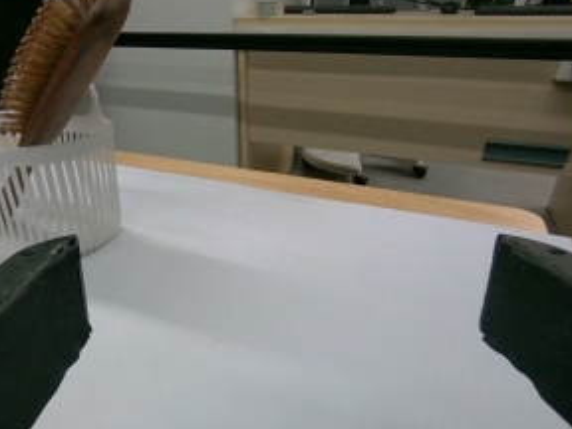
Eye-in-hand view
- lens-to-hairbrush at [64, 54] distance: 0.24 m
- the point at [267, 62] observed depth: 1.44 m
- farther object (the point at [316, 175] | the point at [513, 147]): the point at [316, 175]
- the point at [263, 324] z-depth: 0.26 m
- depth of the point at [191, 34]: 1.15 m
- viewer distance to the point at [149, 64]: 1.54 m
